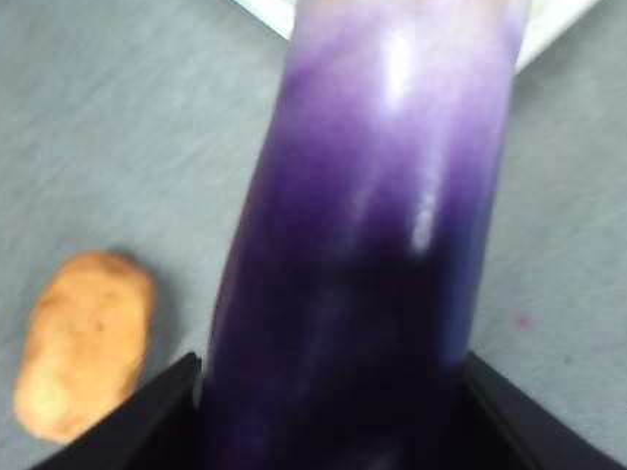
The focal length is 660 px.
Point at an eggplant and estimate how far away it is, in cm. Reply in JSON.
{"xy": [347, 301], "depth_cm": 8.5}
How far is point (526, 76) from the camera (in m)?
0.48
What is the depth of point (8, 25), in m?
0.40
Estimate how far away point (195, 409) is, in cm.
10.6
